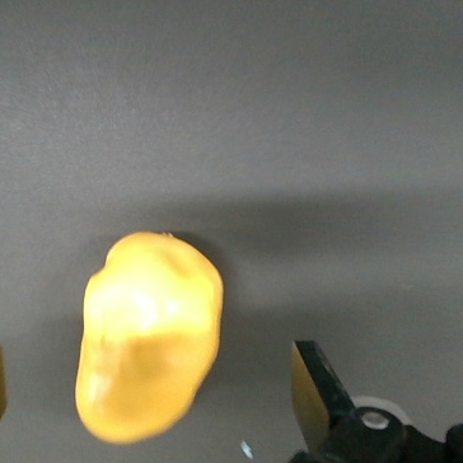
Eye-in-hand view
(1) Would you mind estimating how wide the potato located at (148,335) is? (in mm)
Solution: 57 mm wide.
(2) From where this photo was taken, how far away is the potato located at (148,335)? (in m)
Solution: Roughly 0.199 m.
